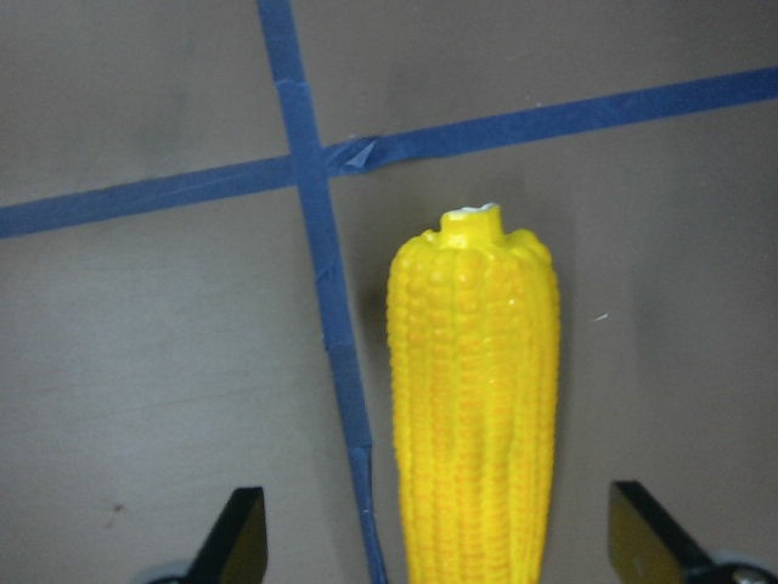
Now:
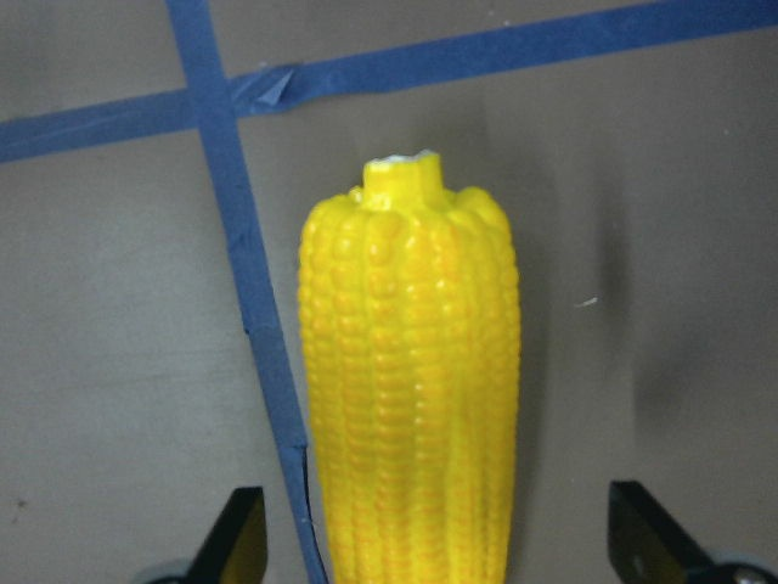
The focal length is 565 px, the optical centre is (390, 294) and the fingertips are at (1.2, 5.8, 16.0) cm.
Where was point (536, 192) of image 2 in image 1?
[560, 232]
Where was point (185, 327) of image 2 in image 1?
[275, 347]
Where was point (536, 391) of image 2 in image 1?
[566, 388]
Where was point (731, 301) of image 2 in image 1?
[710, 313]
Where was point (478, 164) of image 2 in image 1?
[515, 211]
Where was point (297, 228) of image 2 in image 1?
[373, 264]
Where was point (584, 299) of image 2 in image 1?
[598, 315]
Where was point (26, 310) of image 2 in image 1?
[140, 336]
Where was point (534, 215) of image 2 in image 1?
[558, 250]
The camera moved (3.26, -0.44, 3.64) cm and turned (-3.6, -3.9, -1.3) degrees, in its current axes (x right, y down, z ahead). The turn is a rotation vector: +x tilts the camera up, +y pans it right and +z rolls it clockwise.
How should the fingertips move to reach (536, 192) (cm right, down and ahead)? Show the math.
Same point in image 1: (560, 232)
Lens distortion: small
Without the rotation = (560, 232) rotated by (3.6, 3.9, 1.3) degrees = (606, 198)
Disparity in x = 606 − 536 = 70 px
Pixels from centre = 606 − 390 = 216 px
Depth = (focal length × move right − pixels from centre × move ahead) ÷ disparity = (565 × 3.26 − 216 × 3.64) ÷ 70 = (1841.9 − 786.24) ÷ 70 = 1055.66 ÷ 70 = 15.1 cm
Right of the camera = (x − centre x) × depth ÷ focal length = (536 − 390) × 15.1 ÷ 565 = 3.9 cm
Down from the camera = (y − centre y) × depth ÷ focal length = (192 − 294) × 15.1 ÷ 565 = -2.7 cm
Offset = (right, down, depth) − fingertips = (3.9, -2.7, 15.1) − (1.2, 5.8, 16.0) = (2.7, -8.5, -0.9) cm
If I closed now, would that point be between the fingertips? no
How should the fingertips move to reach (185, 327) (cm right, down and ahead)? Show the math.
Same point in image 1: (275, 347)
Lens distortion: small
Without the rotation = (275, 347) rotated by (3.6, 3.9, 1.3) degrees = (314, 309)
Disparity in x = 314 − 185 = 129 px
Pixels from centre = 314 − 390 = -76 px
Depth = (focal length × move right − pixels from centre × move ahead) ÷ disparity = (565 × 3.26 − (-76) × 3.64) ÷ 129 = (1841.9 − (-276.64)) ÷ 129 = 2118.54 ÷ 129 = 16.4 cm
Right of the camera = (x − centre x) × depth ÷ focal length = (185 − 390) × 16.4 ÷ 565 = -6.0 cm
Down from the camera = (y − centre y) × depth ÷ focal length = (327 − 294) × 16.4 ÷ 565 = 1.0 cm
Offset = (right, down, depth) − fingertips = (-6.0, 1.0, 16.4) − (1.2, 5.8, 16.0) = (-7.2, -4.8, 0.4) cm
If I closed now, would that point be between the fingertips? no
